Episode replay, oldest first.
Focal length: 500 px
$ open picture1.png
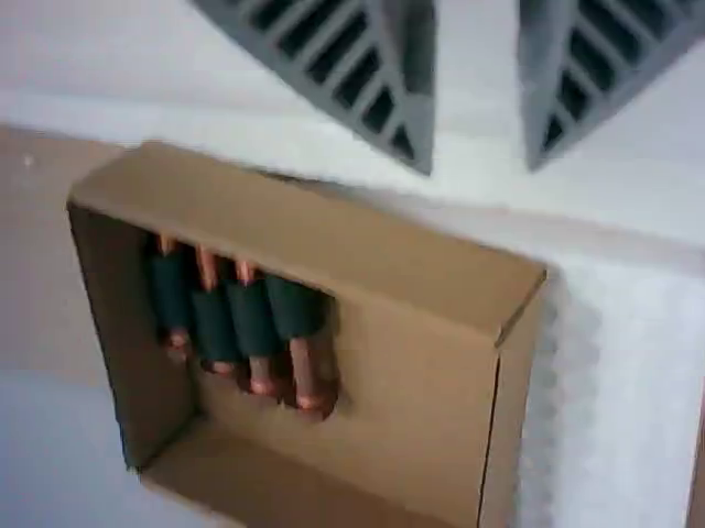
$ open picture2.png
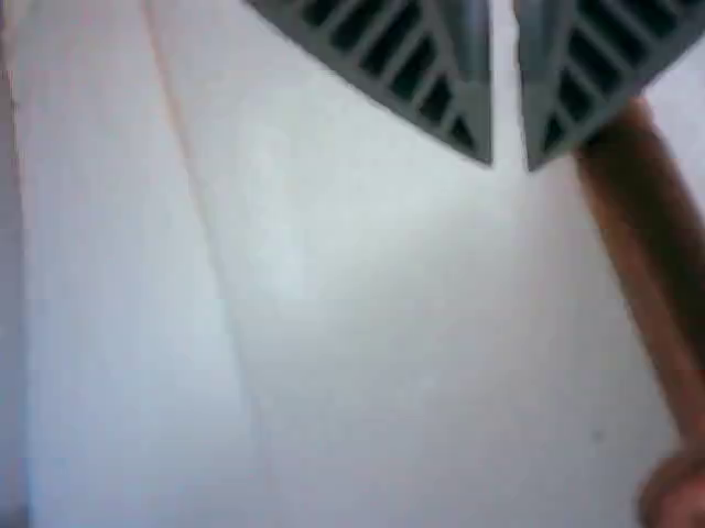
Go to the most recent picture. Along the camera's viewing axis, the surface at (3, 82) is 11.4 centimetres out.
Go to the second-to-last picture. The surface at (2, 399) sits 23.0 centimetres from the camera.
